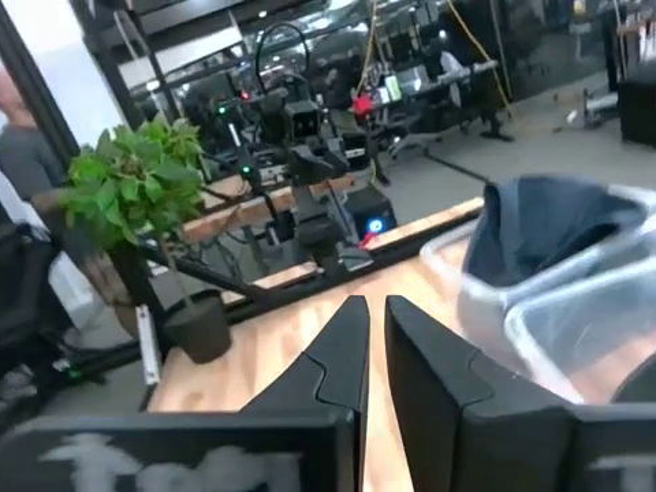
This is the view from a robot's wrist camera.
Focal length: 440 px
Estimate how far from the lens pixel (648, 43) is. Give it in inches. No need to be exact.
124 inches

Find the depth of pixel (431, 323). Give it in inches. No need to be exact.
4 inches

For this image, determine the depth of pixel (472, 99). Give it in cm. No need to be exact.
478 centimeters

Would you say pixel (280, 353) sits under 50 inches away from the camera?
yes

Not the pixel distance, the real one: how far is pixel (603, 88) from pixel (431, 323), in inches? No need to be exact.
209 inches

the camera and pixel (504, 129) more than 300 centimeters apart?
yes

